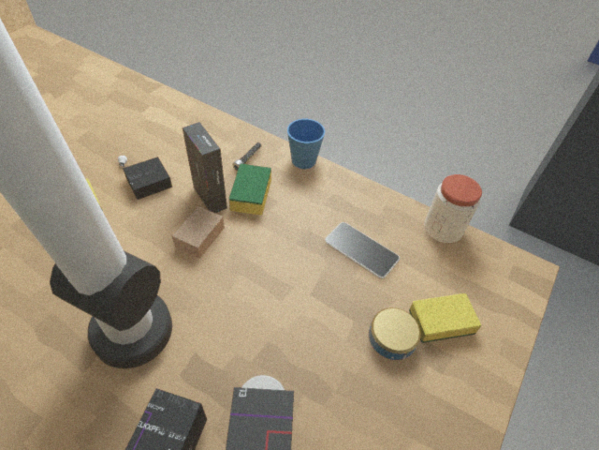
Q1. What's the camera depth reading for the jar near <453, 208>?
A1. about 848 mm

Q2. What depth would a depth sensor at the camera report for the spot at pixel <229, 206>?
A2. about 948 mm

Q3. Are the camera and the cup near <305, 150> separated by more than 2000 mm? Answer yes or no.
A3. no

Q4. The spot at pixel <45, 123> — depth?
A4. about 411 mm

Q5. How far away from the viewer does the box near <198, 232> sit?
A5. about 871 mm

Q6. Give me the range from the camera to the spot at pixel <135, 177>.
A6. about 964 mm

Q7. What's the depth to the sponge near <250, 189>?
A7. about 946 mm

